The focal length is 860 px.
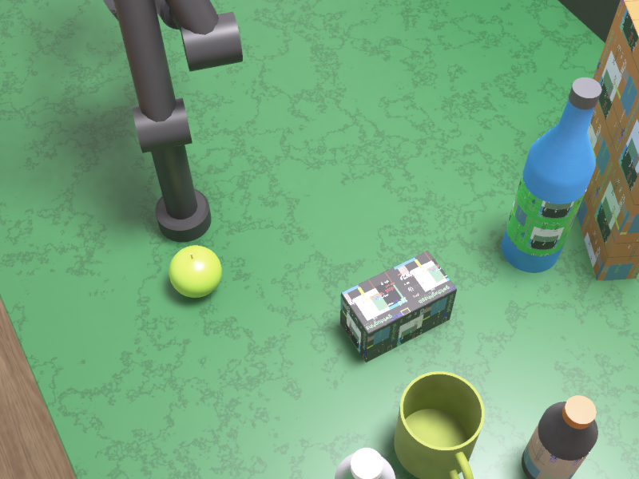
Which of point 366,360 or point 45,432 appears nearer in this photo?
point 366,360

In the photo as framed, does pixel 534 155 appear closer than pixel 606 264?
Yes

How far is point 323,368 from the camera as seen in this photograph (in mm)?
1040

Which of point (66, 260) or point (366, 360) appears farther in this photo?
point (66, 260)

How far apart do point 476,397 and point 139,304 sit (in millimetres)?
444

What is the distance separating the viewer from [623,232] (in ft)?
3.335

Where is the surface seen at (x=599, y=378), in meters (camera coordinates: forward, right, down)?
(1.030, 0.337, 0.168)

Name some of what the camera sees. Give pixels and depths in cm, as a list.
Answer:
- bottle [561, 440]: 86.2 cm

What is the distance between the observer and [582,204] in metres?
1.141

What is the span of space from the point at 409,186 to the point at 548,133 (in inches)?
10.83

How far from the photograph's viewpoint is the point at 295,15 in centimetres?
139.8

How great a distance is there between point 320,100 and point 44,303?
1.635 feet

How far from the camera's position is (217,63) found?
0.930 m

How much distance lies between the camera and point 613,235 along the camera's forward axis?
1038mm

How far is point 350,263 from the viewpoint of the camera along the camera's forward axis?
1.126 m

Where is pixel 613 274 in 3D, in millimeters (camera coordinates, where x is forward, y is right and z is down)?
(1095, 377, 44)

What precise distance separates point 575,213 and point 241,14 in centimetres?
66.4

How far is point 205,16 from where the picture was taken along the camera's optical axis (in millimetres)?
901
